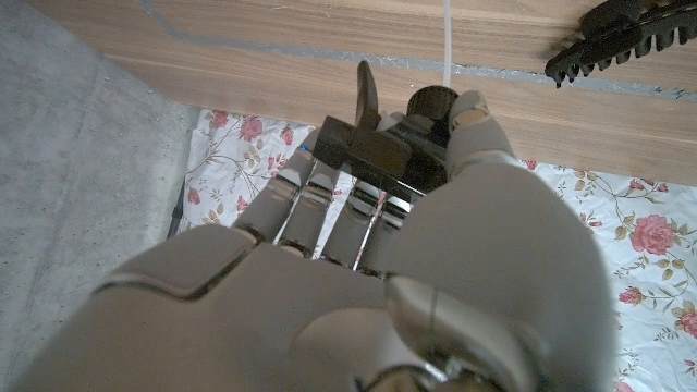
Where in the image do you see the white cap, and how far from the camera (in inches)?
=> I don't see any white cap in this image.
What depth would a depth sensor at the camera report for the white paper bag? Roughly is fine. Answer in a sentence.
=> No white paper bag in view, so I can't say.
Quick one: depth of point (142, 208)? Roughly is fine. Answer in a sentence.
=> It's 23 in away.
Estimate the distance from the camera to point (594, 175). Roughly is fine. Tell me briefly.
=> Somewhere near 21 in.
